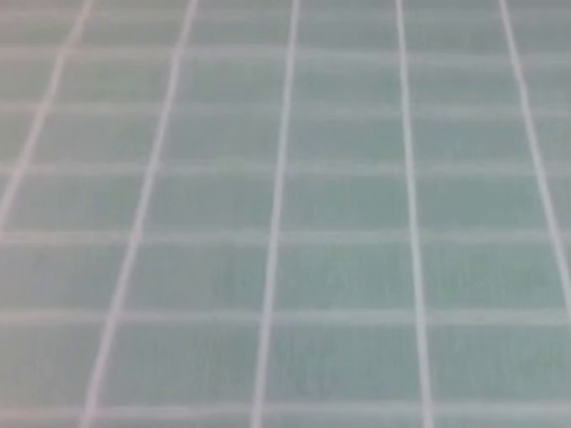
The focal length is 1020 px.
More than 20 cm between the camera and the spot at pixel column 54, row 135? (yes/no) Yes
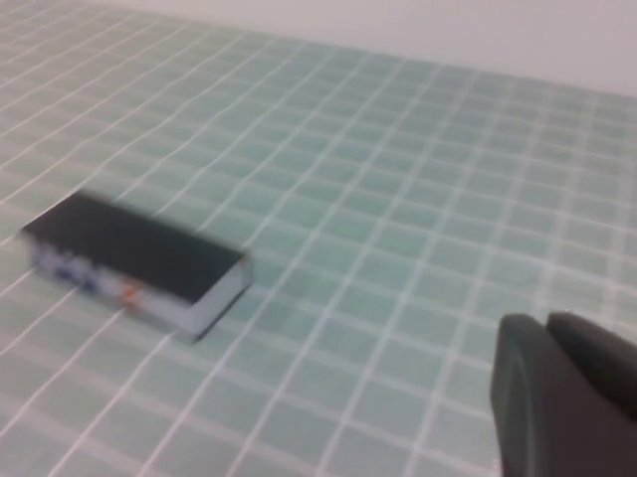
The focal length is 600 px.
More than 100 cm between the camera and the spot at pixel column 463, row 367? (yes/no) No
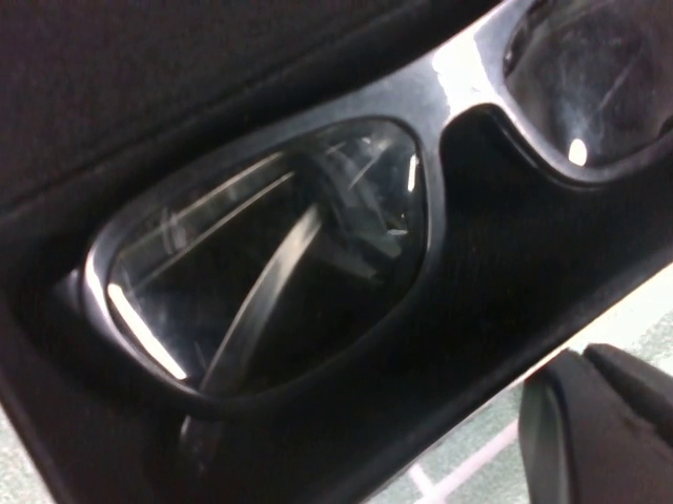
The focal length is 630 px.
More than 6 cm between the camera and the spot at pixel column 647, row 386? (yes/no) Yes
